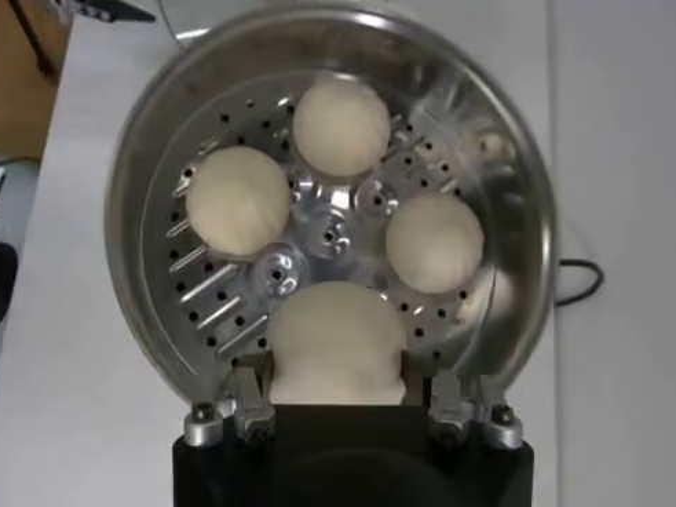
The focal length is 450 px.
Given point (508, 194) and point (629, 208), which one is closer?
point (508, 194)

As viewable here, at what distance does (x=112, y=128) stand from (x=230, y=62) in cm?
24.1

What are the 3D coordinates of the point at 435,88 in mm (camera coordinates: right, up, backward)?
(75, 128, -354)

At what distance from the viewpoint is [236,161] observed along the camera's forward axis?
1.014ft

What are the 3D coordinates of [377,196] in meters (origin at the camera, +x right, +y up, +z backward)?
(0.032, 0.046, -0.365)

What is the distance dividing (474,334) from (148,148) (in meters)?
0.273

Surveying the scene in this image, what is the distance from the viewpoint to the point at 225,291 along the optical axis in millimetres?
333

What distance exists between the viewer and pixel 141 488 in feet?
1.377

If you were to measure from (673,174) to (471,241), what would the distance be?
1.534ft

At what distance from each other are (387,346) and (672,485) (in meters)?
0.508

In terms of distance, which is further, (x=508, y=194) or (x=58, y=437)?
(x=58, y=437)

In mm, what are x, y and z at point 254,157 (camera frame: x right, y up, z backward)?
(-59, 67, -314)

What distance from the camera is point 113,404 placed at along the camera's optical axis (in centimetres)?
42.9

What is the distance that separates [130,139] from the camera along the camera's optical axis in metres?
0.272

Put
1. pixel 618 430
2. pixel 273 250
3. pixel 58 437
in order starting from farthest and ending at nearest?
pixel 618 430 → pixel 58 437 → pixel 273 250

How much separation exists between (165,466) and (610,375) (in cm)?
50.6

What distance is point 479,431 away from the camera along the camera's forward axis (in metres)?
0.154

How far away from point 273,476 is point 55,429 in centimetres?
39.6

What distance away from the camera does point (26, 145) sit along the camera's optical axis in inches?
44.36

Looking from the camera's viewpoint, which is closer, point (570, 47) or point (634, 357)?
point (634, 357)

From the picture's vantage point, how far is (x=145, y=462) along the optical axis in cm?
42.5

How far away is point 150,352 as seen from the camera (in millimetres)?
251

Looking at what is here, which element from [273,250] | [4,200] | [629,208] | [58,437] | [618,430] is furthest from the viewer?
[4,200]
